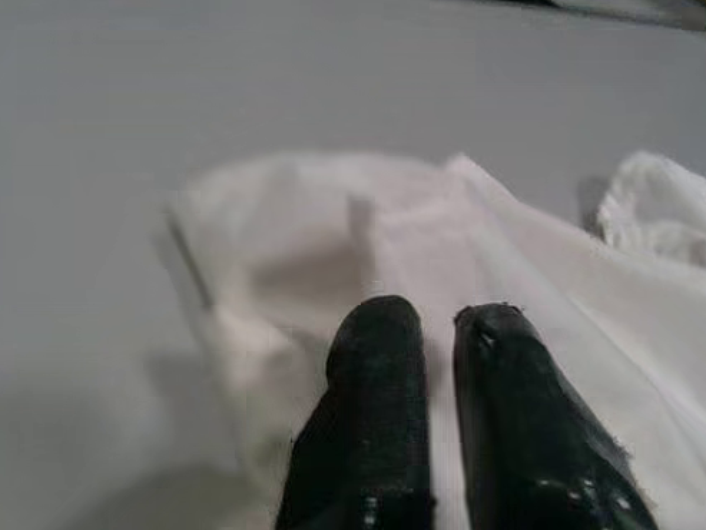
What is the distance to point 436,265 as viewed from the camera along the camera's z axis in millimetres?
151

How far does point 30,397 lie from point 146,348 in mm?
29

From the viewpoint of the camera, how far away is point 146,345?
6.39 inches

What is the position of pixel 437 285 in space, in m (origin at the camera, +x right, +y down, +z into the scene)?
(0.021, 0.005, 0.146)

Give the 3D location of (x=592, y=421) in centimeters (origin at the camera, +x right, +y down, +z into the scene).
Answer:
(2.8, 1.9, 6.6)

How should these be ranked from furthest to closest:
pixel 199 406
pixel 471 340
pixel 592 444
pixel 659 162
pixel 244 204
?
pixel 659 162, pixel 244 204, pixel 199 406, pixel 471 340, pixel 592 444

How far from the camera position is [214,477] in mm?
138

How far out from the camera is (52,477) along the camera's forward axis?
0.429 ft

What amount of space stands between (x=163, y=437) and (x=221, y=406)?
0.052 feet

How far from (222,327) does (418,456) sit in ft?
0.379

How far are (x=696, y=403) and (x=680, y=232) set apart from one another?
3.97 inches

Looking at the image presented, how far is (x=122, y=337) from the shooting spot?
0.534 feet

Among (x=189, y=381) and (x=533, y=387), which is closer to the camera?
(x=533, y=387)

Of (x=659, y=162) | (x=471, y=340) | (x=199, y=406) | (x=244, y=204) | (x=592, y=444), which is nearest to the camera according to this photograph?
(x=592, y=444)

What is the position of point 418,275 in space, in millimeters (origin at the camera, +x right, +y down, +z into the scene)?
(17, 3, 148)

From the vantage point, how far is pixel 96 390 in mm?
150

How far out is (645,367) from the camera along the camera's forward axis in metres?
0.189

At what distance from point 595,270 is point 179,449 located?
0.495ft

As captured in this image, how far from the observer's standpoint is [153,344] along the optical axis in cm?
16.3

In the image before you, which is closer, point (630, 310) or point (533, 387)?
point (533, 387)

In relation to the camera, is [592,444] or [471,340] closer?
[592,444]

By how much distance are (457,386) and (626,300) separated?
146mm

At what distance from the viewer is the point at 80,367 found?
154 millimetres
